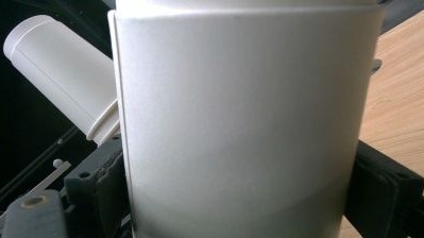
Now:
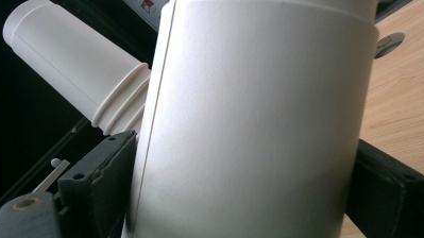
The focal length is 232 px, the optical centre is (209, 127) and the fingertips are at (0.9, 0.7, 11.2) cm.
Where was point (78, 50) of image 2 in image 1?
[76, 65]
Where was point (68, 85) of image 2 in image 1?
[65, 99]
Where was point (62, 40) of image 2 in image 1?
[61, 56]
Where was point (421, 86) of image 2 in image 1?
[397, 109]
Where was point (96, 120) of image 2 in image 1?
[91, 134]
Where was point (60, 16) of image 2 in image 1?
[60, 32]
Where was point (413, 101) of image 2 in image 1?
[391, 122]
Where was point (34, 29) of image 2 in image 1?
[35, 44]
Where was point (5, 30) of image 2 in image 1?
[6, 45]
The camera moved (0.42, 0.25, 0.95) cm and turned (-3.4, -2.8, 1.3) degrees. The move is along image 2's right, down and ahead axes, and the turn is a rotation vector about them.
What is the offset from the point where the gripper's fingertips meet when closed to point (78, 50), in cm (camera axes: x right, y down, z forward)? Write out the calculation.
In image 1: (76, 65)
Lens distortion: small
Corrected for the turn = (76, 65) rotated by (3.4, 2.8, -1.3) degrees = (87, 55)
Disparity in x = 87 − 78 = 9 px, too small to triangulate
Depth by eye ≈ 21.4 cm
Right of the camera ≈ -12.3 cm
Down from the camera ≈ -7.2 cm
Offset = (right, down, depth) − fingertips = (-12.3, -7.2, 21.4) − (0.9, 0.7, 11.2) = (-13.2, -7.9, 10.2) cm
Between the fingers? no
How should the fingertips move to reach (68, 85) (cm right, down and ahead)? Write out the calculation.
In image 1: (65, 99)
Lens distortion: small
Corrected for the turn = (65, 99) rotated by (3.4, 2.8, -1.3) degrees = (78, 89)
Disparity in x = 78 − 68 = 10 px
Pixels from centre = 78 − 209 = -131 px
Depth = (focal length × move right − pixels from centre × move ahead) / disparity = (232 × 0.42 − (-131) × 0.95) / 10 = (97.44 − (-124.45)) / 10 = 221.89 / 10 = 22.2 cm
Right of the camera ≈ -13.7 cm
Down from the camera ≈ -4.0 cm
Offset = (right, down, depth) − fingertips = (-13.7, -4.0, 22.2) − (0.9, 0.7, 11.2) = (-14.6, -4.7, 11.0) cm
Between the fingers? no
